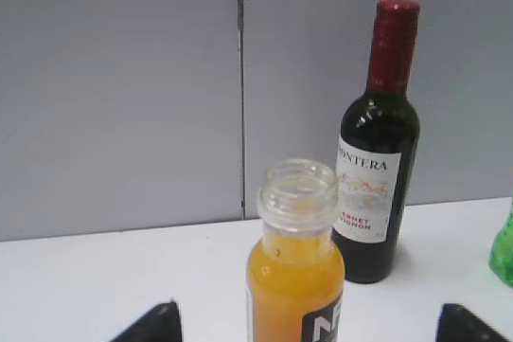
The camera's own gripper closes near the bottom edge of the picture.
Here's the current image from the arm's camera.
Relative to my fingertips, how far to the side is the bottle? Answer in centimeters.
0.6 cm to the left

what is distance of the bottle to the camera
Answer in centimeters.
21.4 cm

